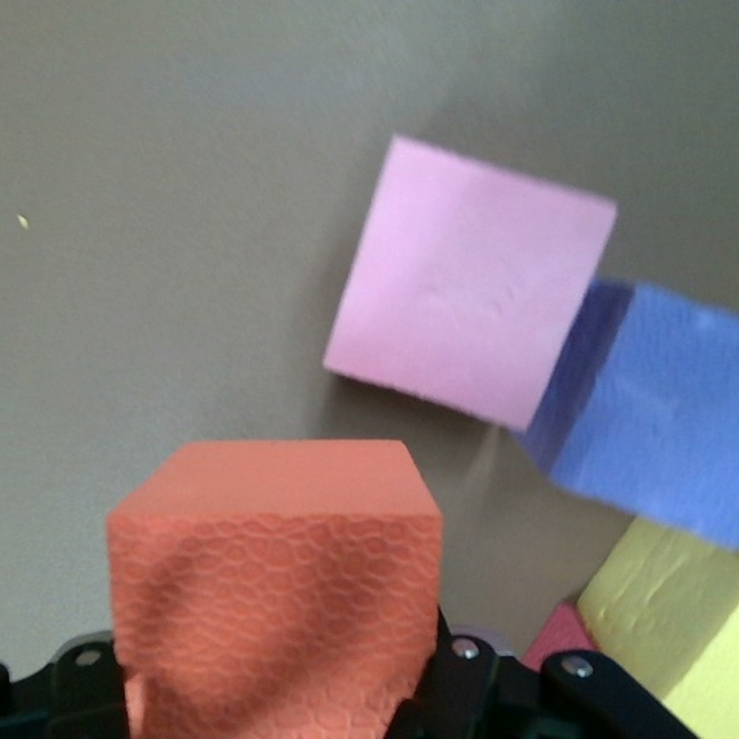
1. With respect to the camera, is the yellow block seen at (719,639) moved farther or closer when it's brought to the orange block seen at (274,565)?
closer
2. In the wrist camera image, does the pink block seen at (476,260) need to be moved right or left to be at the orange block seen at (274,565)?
left
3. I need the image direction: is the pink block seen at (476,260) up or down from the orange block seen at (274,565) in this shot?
up
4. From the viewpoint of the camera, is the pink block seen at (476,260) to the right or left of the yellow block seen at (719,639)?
left
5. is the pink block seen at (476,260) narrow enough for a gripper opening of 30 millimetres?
No.
